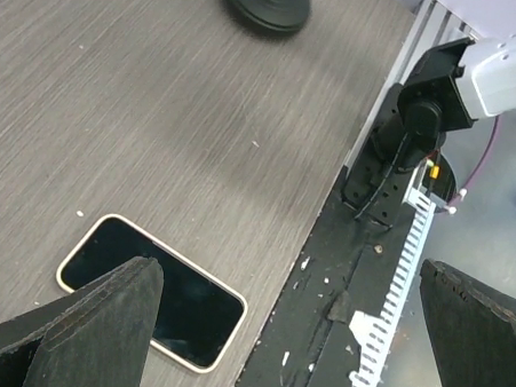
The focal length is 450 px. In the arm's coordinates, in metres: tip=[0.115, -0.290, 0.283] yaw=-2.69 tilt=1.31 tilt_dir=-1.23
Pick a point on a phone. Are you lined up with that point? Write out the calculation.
Phone: at (200, 315)
Going straight down, the gripper lands at: (172, 353)
Offset right in the picture ≈ 0.021 m
Offset up in the picture ≈ 0.032 m
Picture right, in the arm's axes = (cos(yaw), sin(yaw)) = (cos(-2.69), sin(-2.69)) = (-0.900, -0.436)
Picture up, in the arm's axes = (-sin(yaw), cos(yaw)) = (0.436, -0.900)
Move = offset right × picture right + offset up × picture up = 0.021 × (-0.900, -0.436) + 0.032 × (0.436, -0.900) = (-0.005, -0.038) m
New position = tip + move = (0.115, -0.290) + (-0.005, -0.038) = (0.110, -0.328) m
Distance to move = √((-0.005)² + (-0.038)²) = 0.038 m
Lined up (within 0.02 m)? 0.038 ≥ 0.02, so no
